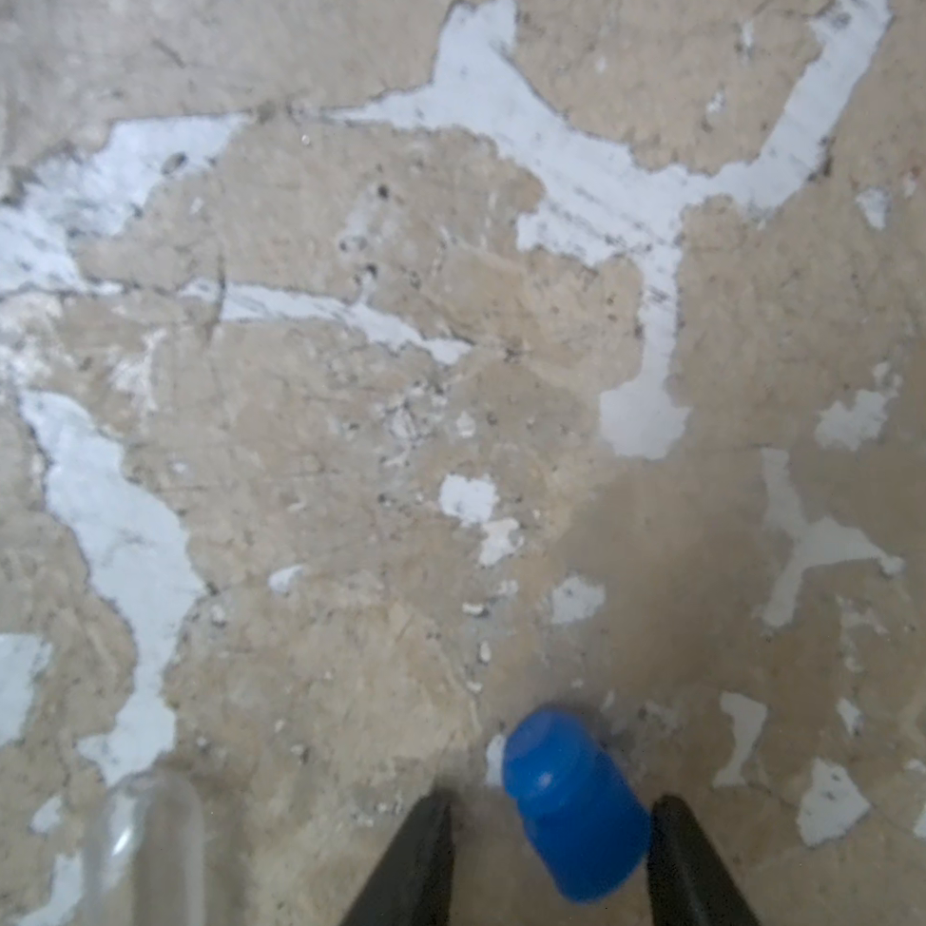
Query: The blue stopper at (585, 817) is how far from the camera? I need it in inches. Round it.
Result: About 3 inches from the camera.
